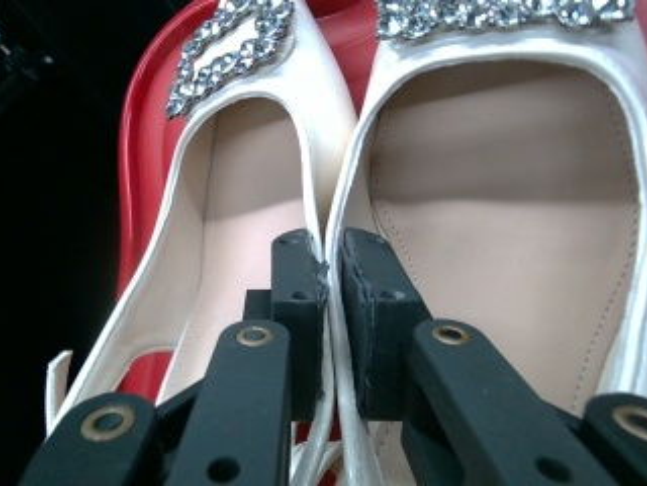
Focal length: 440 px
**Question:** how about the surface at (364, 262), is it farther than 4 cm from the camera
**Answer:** Yes

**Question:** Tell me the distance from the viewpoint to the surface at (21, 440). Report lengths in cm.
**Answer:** 99.7 cm or so.

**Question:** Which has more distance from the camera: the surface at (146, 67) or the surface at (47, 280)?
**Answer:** I'd go with the surface at (47, 280).

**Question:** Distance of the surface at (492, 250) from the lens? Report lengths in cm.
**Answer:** Its depth is about 12.7 cm.

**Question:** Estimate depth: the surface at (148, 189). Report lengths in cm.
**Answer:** 22.4 cm from the camera.

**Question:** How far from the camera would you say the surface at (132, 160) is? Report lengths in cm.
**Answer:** About 22.8 cm.

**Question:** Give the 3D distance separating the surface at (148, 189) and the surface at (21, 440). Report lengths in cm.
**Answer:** Around 112.1 cm, point to point.

